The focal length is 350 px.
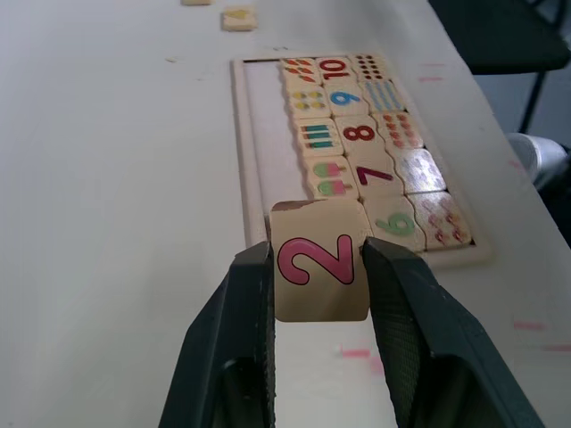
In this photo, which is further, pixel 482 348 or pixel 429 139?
pixel 429 139

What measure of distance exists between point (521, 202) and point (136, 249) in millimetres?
232

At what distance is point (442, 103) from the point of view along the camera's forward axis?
0.888ft

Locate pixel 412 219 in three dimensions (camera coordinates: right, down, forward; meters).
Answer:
(0.073, 0.004, 0.203)

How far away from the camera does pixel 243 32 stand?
31.7 cm

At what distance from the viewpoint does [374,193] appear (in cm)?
21.1

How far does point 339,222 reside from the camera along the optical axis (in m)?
0.10

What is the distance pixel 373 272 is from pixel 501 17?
1.05 meters

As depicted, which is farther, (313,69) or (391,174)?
(313,69)

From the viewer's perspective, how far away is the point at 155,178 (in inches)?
8.57

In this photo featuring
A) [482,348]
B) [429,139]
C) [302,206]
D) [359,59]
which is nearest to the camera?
[482,348]

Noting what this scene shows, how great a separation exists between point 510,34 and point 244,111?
884mm

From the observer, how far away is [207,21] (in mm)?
324

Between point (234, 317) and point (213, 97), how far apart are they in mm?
229

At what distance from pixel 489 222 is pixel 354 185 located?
83mm

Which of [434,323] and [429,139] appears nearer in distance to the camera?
[434,323]

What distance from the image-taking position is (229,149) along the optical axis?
234 millimetres

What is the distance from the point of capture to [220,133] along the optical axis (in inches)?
9.53

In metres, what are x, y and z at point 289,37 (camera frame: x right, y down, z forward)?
(0.003, -0.158, 0.316)

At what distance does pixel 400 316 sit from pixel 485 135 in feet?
0.76

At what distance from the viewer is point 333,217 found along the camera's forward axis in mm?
100

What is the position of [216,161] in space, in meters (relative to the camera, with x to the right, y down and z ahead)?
(-0.045, -0.033, 0.228)

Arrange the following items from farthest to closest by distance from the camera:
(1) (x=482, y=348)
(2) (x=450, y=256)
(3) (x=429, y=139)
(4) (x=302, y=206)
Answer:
(3) (x=429, y=139) → (2) (x=450, y=256) → (4) (x=302, y=206) → (1) (x=482, y=348)
